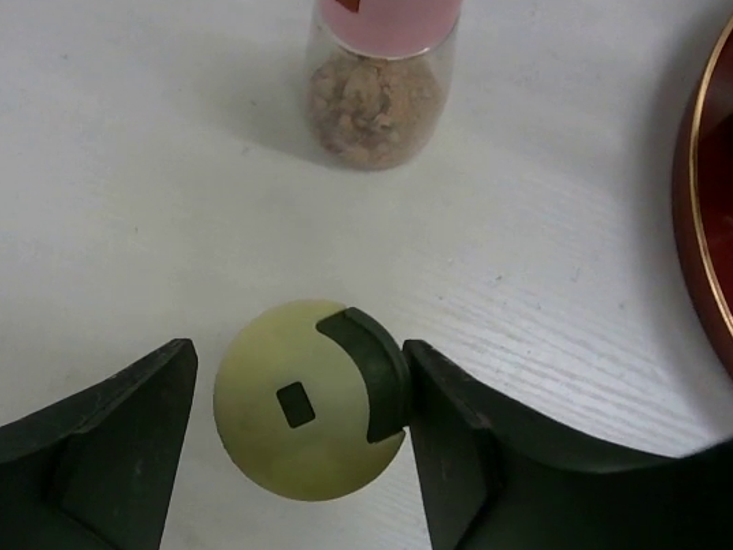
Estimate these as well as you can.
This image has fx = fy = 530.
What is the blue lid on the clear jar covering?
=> The lid is pink, not blue; the jar holds brown, crumbly material.
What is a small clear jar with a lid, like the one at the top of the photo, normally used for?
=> Storing small amounts of something
How wide is the thing located at <296, 422> from the gripper's point of view, in cm?
=> 4.8
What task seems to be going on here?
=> The gripper seems to be picking up or placing a round yellow-green object on a white surface.
Which one's further back, the pink-capped shaker located at <385, 67> or the thing located at <296, 422>?
=> pink-capped shaker
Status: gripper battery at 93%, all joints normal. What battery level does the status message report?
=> 93%
